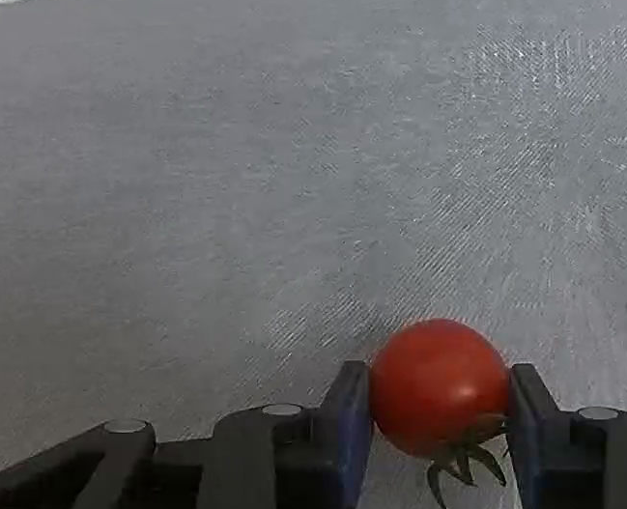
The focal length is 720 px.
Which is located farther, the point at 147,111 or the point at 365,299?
the point at 147,111

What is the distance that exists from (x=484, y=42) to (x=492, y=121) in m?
0.031

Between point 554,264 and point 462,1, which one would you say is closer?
point 554,264

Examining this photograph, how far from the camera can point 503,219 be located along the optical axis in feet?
0.665

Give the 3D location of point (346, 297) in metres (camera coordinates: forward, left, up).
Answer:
(0.200, -0.009, -0.012)

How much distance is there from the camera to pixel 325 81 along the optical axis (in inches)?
8.99

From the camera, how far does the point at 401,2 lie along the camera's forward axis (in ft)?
0.778

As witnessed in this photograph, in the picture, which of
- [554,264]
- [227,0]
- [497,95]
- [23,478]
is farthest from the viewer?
[227,0]

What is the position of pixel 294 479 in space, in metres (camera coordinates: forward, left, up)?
(0.102, 0.004, -0.033)

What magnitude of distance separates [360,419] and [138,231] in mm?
115

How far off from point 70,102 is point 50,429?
0.110 meters

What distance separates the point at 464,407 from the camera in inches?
5.28

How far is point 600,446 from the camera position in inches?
3.88

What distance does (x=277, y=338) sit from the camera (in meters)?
0.198

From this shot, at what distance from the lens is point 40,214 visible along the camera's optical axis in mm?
221

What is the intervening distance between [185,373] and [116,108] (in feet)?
0.308

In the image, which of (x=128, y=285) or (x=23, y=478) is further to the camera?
(x=128, y=285)

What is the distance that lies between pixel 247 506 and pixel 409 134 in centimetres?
15.6

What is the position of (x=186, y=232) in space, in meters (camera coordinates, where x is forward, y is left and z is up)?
(0.214, 0.038, 0.006)

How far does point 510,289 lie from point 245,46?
12.0cm

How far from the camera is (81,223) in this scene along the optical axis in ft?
0.718

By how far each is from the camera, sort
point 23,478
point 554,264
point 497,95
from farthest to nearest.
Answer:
point 497,95 → point 554,264 → point 23,478

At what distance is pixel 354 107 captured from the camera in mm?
223
